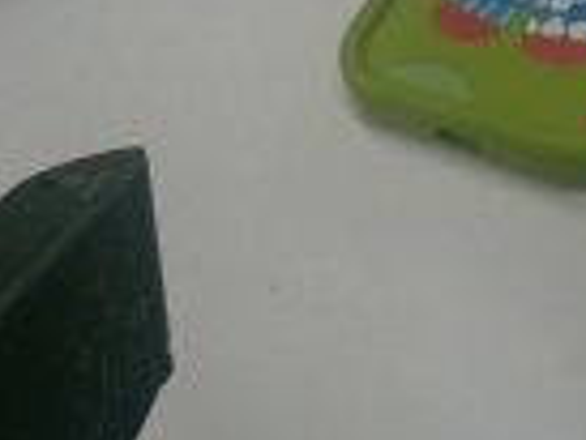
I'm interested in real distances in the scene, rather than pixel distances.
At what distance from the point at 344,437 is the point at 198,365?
0.039 m

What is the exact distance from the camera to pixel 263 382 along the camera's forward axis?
0.637 feet

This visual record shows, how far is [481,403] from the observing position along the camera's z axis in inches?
6.67

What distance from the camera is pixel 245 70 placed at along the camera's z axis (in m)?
0.241

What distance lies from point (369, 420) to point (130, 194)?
0.326ft

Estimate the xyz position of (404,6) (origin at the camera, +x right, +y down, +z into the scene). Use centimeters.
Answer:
(2.6, -4.9, 21.2)

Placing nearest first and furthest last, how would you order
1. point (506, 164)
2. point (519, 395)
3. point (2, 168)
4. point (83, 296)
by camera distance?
point (83, 296)
point (519, 395)
point (506, 164)
point (2, 168)

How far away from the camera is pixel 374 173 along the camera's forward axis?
8.12 inches

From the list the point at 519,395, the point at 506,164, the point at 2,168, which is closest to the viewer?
the point at 519,395

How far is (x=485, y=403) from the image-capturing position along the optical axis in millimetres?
169

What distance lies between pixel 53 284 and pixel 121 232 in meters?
0.012

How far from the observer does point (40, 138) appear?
26.3 centimetres

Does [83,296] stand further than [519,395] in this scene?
No

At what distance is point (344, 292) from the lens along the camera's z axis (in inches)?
7.68

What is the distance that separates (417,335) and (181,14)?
0.125m

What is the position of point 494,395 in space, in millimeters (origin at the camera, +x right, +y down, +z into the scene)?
(37, 33, 169)

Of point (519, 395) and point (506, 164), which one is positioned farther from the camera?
point (506, 164)

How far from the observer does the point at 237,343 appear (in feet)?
0.661

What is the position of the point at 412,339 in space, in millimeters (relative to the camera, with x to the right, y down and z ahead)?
(24, 24, 183)

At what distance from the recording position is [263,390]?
0.193m

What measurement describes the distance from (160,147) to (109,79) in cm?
3.4
